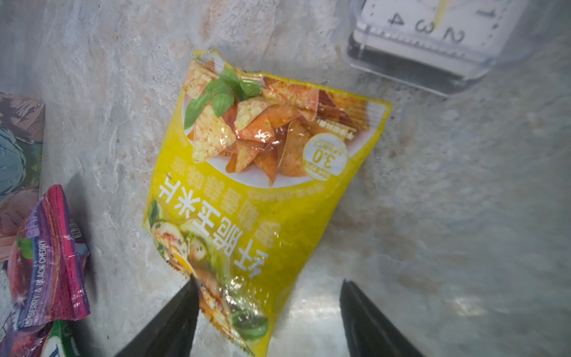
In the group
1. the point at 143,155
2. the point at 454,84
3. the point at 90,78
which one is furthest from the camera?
the point at 90,78

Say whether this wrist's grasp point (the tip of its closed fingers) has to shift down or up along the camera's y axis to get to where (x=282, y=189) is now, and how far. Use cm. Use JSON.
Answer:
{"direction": "up", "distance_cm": 4.5}

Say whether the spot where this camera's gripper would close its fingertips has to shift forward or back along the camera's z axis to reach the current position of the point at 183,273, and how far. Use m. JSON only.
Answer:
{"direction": "forward", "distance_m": 0.039}

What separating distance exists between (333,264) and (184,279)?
0.394 ft

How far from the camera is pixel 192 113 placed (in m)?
0.124

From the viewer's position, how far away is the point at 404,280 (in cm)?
9.8

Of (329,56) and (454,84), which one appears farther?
(329,56)

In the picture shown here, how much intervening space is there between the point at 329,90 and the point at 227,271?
0.102m

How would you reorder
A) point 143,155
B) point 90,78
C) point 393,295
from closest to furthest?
point 393,295 < point 143,155 < point 90,78

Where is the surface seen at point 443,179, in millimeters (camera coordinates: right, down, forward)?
(78, 0, 90)

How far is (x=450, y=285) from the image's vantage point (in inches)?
3.55

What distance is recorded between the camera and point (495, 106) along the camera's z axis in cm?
8.3

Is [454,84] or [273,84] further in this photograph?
[273,84]

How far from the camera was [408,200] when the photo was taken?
9.6 centimetres

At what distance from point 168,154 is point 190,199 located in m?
0.034

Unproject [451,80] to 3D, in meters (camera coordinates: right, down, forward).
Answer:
(0.071, -0.036, 0.078)

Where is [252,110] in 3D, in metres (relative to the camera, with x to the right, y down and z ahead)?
(-0.010, -0.035, 0.109)

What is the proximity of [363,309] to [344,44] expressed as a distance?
11.9 centimetres

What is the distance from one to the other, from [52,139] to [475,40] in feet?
1.335

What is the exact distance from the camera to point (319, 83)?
0.376ft

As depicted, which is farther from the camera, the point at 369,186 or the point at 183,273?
the point at 183,273

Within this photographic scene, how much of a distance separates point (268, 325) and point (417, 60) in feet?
0.431

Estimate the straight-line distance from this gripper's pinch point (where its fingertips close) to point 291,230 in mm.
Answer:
29

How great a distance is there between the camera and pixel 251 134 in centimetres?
10.9

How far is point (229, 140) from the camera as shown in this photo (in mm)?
115

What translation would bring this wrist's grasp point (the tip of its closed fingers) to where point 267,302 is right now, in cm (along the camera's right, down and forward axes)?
(-0.1, 0.9, 0.8)

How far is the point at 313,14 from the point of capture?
114 millimetres
